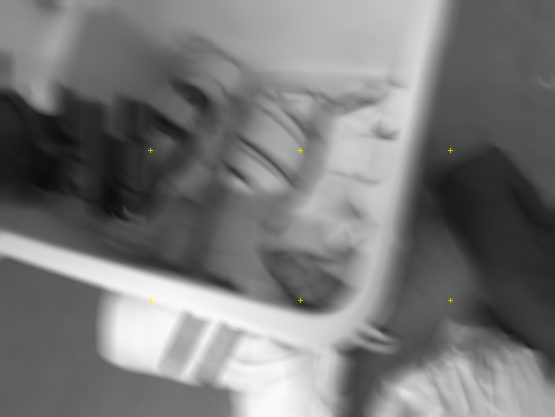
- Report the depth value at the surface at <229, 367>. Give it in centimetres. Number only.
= 30.8
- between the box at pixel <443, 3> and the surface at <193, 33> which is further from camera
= surface at <193, 33>
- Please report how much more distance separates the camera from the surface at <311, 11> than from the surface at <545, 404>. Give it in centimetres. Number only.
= 9.6
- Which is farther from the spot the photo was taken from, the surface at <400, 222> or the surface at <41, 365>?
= surface at <41, 365>
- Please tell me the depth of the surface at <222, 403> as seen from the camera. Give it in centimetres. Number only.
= 33.5
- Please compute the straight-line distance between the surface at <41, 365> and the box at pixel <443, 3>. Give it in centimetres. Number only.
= 43.4
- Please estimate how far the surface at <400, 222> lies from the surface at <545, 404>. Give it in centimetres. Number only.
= 12.5
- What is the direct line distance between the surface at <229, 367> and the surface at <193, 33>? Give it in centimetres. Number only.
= 24.9
